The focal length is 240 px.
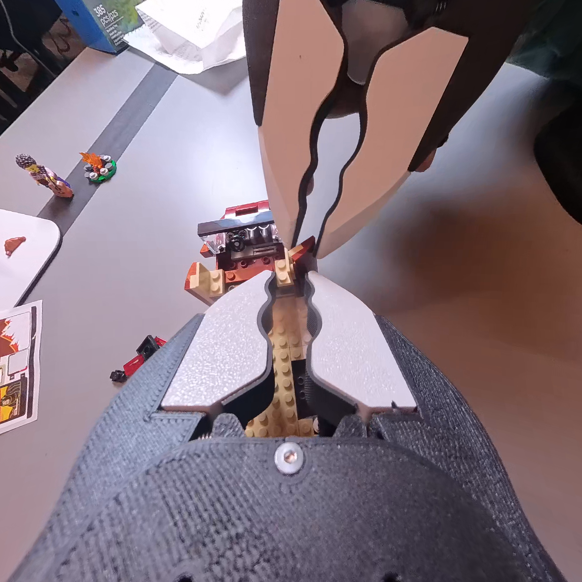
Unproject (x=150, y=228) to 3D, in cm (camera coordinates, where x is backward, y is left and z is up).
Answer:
(-22.7, 13.0, 5.8)

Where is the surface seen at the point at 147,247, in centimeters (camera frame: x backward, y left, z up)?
(-22.0, 12.9, 3.9)

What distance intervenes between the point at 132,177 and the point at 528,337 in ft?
1.184

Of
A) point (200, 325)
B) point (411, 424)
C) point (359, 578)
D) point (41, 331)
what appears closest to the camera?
point (359, 578)

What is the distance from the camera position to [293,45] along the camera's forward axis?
0.089m

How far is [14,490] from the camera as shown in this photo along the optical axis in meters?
0.161

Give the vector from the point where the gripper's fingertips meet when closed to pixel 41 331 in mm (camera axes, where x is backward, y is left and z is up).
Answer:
(-57, 206, -42)

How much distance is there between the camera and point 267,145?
0.341ft

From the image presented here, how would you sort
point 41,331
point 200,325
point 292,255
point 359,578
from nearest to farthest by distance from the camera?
point 359,578
point 200,325
point 292,255
point 41,331

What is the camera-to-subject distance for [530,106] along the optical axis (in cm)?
21.9

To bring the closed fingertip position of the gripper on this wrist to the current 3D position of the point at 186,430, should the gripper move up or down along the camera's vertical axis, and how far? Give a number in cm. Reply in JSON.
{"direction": "down", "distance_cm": 4.2}

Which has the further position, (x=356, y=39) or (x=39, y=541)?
(x=356, y=39)

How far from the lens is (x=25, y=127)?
1.022 feet

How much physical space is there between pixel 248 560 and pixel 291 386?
10.8cm

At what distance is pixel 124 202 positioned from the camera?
242mm

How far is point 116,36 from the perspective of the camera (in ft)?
1.101

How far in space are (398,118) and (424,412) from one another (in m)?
0.101

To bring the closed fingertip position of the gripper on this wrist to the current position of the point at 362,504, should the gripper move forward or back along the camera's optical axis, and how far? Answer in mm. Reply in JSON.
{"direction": "back", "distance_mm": 101}

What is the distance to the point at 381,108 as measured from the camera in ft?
0.302

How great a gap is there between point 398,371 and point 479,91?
0.100 m

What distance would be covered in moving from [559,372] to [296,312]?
16.1 cm

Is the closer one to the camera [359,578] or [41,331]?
[359,578]

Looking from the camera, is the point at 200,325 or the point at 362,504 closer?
the point at 362,504

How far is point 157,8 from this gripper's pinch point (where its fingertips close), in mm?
401

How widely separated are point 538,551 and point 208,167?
0.292 metres

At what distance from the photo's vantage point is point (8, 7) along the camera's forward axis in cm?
119.6

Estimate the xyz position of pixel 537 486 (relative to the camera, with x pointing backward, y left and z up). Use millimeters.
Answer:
(-129, -131, -104)
